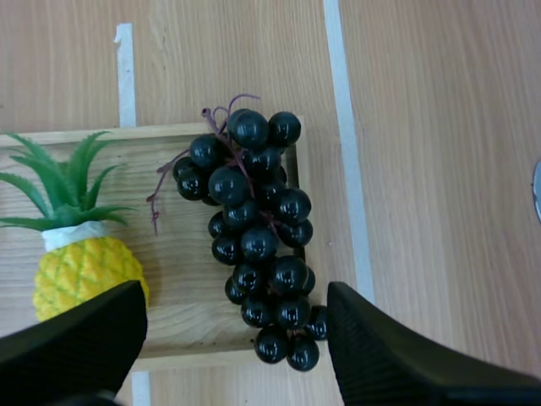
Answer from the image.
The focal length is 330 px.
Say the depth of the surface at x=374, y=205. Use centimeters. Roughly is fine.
24 centimeters
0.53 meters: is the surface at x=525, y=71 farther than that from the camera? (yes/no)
no
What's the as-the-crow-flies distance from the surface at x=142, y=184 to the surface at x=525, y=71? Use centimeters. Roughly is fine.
31 centimeters
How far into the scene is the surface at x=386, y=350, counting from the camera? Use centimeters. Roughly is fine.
7 centimeters
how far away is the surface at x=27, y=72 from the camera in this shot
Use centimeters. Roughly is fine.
25 centimeters
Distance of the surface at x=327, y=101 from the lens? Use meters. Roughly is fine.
0.25 meters
